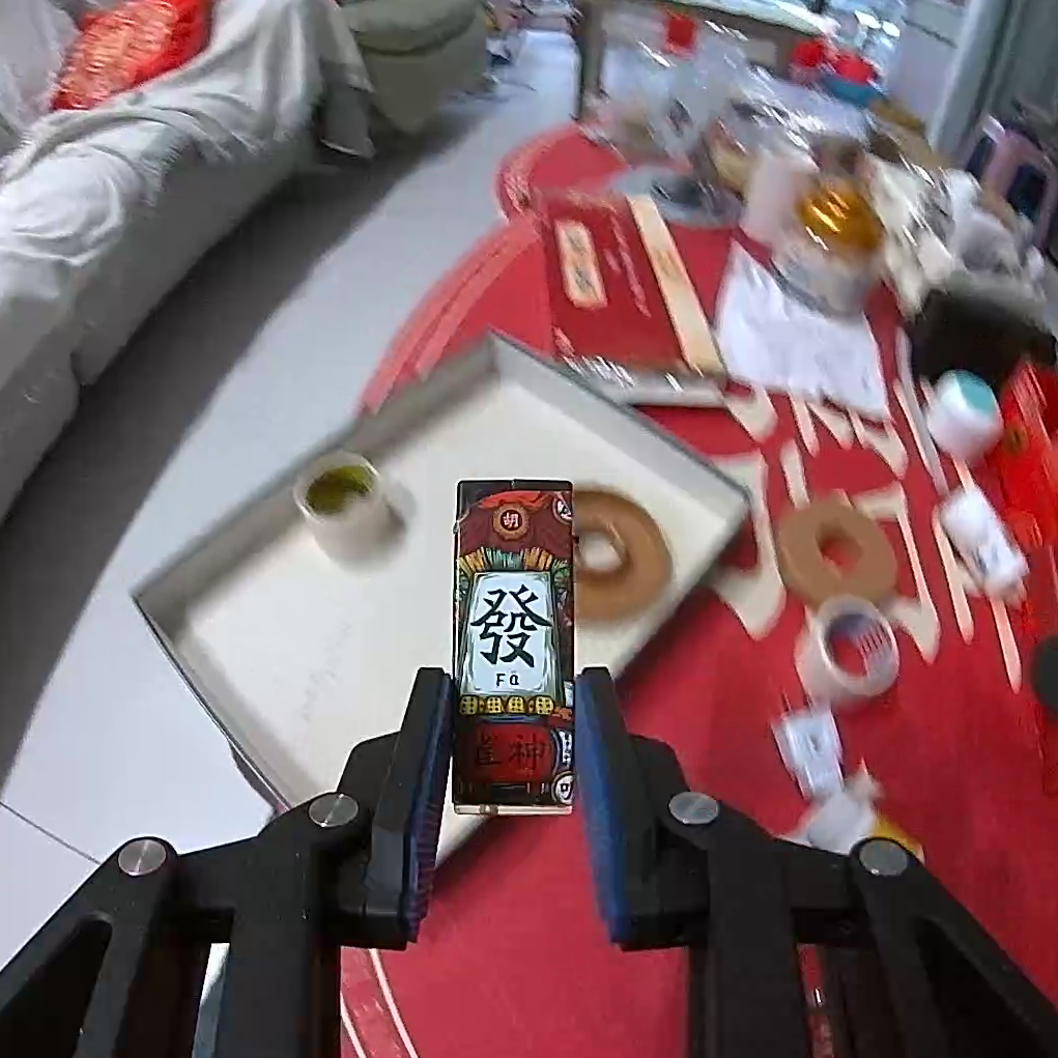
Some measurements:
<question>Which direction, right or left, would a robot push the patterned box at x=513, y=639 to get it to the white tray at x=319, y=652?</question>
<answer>Left.</answer>
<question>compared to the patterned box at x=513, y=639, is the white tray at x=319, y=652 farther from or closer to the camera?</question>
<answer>Farther.</answer>
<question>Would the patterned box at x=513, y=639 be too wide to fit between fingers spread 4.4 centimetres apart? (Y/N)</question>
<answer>N.</answer>
